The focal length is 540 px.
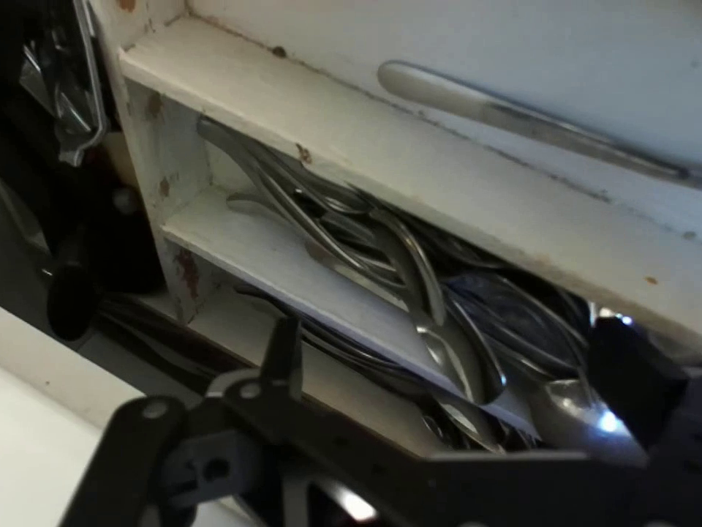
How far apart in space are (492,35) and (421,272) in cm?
8.2

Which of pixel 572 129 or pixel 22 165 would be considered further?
pixel 22 165

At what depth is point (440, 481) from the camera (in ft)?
0.263

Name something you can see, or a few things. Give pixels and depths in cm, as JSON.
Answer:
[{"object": "single utensil", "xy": [533, 124], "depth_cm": 16.1}]

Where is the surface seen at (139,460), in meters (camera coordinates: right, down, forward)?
(-0.036, 0.034, 0.092)

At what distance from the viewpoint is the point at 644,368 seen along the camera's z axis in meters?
0.131

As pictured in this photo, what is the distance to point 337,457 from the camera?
0.087 m

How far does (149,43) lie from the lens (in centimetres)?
17.8

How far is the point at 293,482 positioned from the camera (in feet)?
0.312

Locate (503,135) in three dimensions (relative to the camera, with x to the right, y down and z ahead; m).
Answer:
(0.048, -0.040, 0.171)

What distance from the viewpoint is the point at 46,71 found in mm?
193

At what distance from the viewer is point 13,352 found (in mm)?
169

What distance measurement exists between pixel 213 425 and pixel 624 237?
12.8 cm

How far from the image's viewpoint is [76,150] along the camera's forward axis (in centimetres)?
18.7

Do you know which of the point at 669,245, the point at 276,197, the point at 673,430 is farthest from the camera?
the point at 276,197

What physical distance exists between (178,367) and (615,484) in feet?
1.097

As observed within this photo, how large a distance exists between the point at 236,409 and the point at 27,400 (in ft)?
0.248

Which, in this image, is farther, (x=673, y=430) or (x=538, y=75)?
(x=538, y=75)
